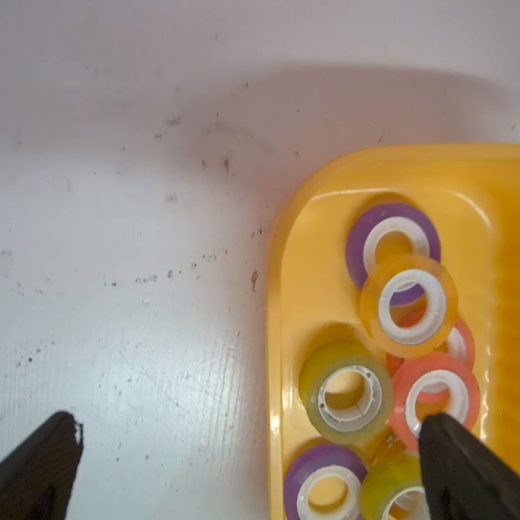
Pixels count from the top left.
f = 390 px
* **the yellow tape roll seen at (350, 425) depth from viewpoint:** 217 mm
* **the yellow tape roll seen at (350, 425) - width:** 49 mm
